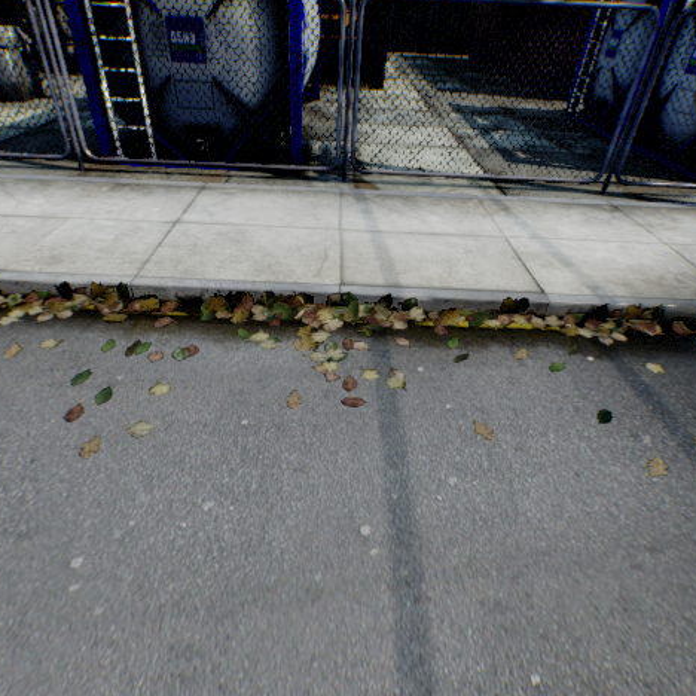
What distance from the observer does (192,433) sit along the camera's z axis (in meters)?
3.02

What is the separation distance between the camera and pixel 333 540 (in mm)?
2463

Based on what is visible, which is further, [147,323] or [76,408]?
[147,323]

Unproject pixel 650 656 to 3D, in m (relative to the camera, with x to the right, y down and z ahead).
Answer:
(1.33, 1.37, 2.10)

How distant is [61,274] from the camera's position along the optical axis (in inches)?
167

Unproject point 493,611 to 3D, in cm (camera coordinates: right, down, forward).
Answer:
(68, 124, 221)

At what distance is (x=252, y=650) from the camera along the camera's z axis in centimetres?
200

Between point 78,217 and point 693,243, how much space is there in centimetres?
708

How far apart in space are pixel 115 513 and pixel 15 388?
4.77 feet

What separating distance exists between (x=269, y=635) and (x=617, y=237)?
567cm

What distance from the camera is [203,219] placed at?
5511mm

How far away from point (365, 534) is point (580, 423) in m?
1.79

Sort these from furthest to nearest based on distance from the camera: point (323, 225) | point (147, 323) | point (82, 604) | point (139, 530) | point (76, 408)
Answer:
point (323, 225), point (147, 323), point (76, 408), point (139, 530), point (82, 604)

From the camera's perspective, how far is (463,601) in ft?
7.36

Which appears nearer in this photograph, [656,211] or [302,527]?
[302,527]

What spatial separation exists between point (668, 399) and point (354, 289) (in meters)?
2.60

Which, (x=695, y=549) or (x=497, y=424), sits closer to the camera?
(x=695, y=549)

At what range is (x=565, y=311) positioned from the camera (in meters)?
4.41

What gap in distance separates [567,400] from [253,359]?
237cm

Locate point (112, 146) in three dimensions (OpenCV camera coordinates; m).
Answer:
(-3.48, -2.95, 7.00)

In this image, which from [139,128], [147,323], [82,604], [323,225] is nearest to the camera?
[82,604]

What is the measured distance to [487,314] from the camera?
4.36 m

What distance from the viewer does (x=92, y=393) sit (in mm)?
3278
